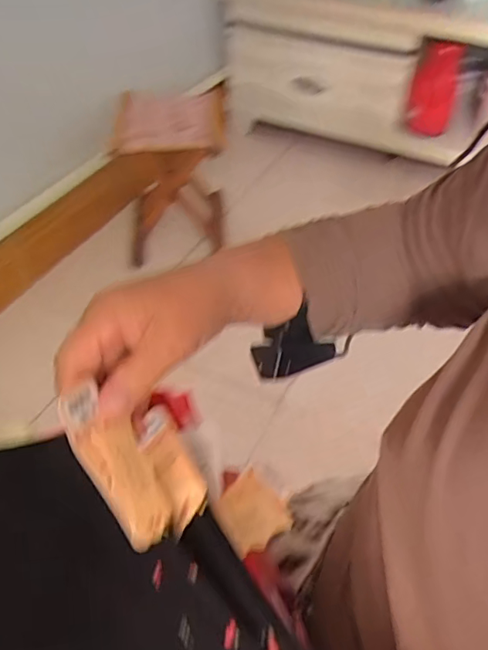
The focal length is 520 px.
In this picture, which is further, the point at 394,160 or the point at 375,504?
the point at 394,160

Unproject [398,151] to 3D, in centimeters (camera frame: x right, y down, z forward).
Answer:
(49.2, -55.3, 165.3)

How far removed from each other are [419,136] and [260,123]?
502 mm

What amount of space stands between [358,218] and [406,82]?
132.2 cm

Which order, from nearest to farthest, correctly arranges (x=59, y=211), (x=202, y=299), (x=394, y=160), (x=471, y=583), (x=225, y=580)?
(x=471, y=583) → (x=225, y=580) → (x=202, y=299) → (x=59, y=211) → (x=394, y=160)

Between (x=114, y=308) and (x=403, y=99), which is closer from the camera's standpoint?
(x=114, y=308)

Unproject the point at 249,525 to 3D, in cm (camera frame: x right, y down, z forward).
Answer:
(0.4, 12.7, 32.8)

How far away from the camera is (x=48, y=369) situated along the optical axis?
3.607 feet

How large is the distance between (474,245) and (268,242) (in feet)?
0.45

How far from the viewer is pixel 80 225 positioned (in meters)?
1.45

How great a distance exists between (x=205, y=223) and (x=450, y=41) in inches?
35.84

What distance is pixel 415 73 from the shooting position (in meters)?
1.50

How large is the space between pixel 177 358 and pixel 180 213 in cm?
106.7

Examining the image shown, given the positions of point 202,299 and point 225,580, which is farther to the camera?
point 202,299

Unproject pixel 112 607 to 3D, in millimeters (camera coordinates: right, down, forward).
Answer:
(-73, 156, 286)

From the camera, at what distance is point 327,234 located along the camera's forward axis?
1.268 feet

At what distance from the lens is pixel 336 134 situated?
1.68m

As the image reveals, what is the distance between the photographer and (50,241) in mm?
1411

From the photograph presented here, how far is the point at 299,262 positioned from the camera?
364 mm

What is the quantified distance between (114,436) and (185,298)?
0.09 metres

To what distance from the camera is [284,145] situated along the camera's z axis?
1.65m

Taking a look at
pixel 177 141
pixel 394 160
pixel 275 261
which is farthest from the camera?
pixel 394 160

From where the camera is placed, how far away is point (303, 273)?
36.3 centimetres
